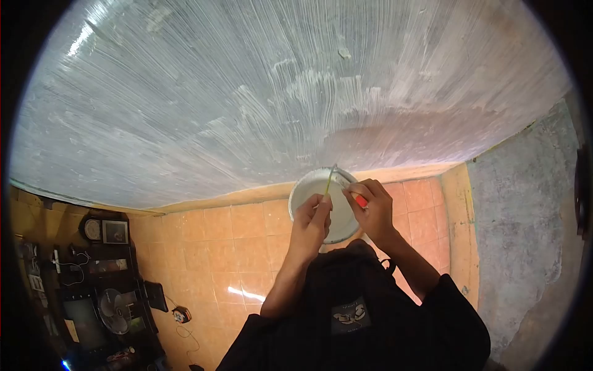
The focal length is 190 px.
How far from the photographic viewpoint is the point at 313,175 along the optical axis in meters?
0.466

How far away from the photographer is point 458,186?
118.0cm

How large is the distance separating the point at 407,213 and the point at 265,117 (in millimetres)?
1450

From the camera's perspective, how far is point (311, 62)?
278 millimetres

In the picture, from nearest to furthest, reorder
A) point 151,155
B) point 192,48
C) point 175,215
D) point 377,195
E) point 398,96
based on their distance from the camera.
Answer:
point 192,48, point 377,195, point 398,96, point 151,155, point 175,215

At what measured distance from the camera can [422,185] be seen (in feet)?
4.738

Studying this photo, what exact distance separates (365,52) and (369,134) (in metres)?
0.370

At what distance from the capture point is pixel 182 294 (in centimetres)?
142.5

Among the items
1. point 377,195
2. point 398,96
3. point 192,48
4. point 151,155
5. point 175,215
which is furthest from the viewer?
point 175,215

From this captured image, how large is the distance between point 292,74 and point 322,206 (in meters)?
0.248

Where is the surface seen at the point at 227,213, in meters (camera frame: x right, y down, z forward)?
(-0.629, 0.193, 1.558)

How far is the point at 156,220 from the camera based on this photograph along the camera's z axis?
1590 mm

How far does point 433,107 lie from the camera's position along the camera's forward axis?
0.422m

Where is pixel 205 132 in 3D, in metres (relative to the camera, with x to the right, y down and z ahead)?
(-0.252, -0.158, 0.449)

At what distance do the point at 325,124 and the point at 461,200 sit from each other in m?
1.461

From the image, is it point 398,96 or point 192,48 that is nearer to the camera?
point 192,48

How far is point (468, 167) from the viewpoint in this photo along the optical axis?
3.323 ft

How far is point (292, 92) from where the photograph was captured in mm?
358

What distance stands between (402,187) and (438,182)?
424 mm

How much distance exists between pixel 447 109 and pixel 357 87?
1.122ft

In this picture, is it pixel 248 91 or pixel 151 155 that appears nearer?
pixel 248 91

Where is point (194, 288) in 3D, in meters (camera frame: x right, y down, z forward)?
(-1.010, 0.929, 1.449)
